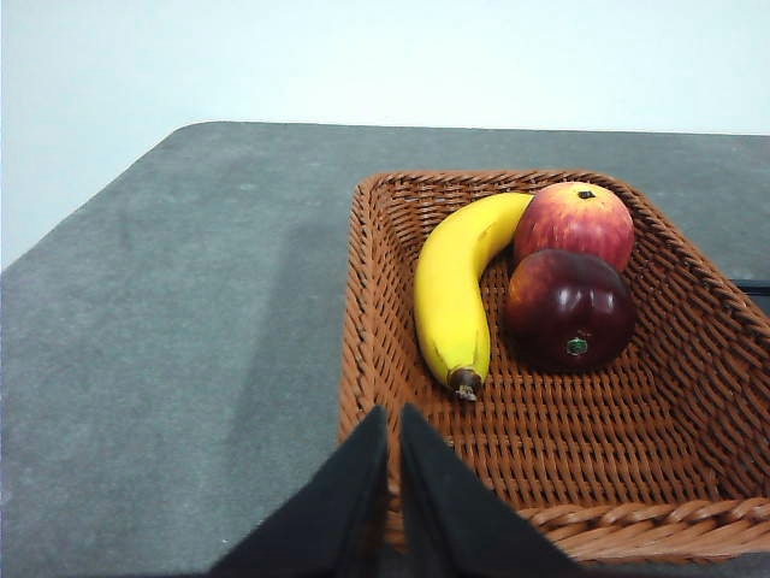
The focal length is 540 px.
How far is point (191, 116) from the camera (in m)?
0.708
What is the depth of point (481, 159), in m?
0.620
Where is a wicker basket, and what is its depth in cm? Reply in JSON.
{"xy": [362, 363], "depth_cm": 22.2}
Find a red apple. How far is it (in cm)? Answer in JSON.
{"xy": [578, 222], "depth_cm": 31.5}
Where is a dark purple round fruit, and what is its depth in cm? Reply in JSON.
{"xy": [568, 307], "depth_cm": 26.8}
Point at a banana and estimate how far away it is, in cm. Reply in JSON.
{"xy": [451, 290], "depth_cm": 29.0}
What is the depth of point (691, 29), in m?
0.670
